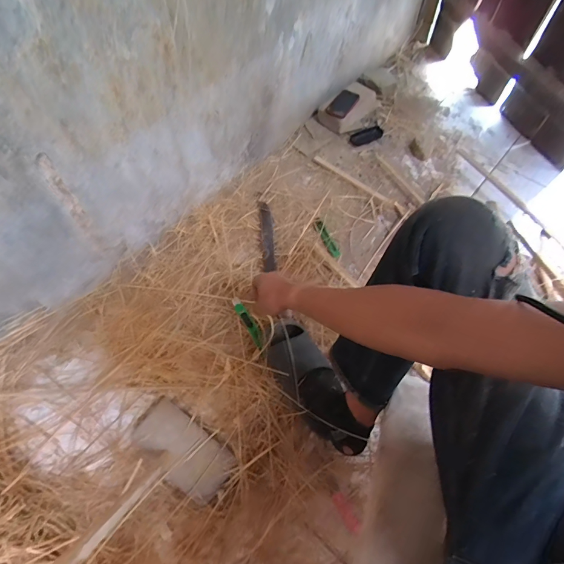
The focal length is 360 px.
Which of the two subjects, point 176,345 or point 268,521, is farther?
point 176,345

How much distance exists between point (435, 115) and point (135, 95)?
1048 mm

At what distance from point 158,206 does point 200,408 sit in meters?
0.536

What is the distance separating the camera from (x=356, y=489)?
72.5 cm

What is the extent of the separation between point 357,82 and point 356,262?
0.711m

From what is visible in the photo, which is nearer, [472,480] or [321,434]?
[472,480]

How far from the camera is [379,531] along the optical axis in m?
0.515

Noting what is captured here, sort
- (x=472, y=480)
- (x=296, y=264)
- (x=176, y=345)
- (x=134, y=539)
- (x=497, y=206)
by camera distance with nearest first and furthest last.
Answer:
(x=472, y=480) → (x=134, y=539) → (x=176, y=345) → (x=296, y=264) → (x=497, y=206)

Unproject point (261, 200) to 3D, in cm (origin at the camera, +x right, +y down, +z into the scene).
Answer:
(-6.4, -25.0, 109.6)

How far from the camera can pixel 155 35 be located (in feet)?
2.247

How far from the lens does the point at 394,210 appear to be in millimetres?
1073

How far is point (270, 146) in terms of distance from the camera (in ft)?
3.873

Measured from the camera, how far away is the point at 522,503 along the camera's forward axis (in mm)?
415

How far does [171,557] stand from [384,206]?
990 millimetres

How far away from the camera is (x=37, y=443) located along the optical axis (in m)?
0.780

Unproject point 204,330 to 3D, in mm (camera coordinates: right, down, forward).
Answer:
(-187, 117, 874)

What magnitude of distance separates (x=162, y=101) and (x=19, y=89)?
273 millimetres

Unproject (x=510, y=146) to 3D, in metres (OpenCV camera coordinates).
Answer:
(0.756, -0.450, 1.192)

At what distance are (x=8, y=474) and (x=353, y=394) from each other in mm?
700

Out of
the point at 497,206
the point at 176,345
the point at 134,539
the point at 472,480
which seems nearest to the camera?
the point at 472,480

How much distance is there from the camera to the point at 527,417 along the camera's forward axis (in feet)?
1.478

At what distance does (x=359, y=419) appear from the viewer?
2.230ft

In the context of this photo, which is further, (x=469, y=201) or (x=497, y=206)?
(x=497, y=206)
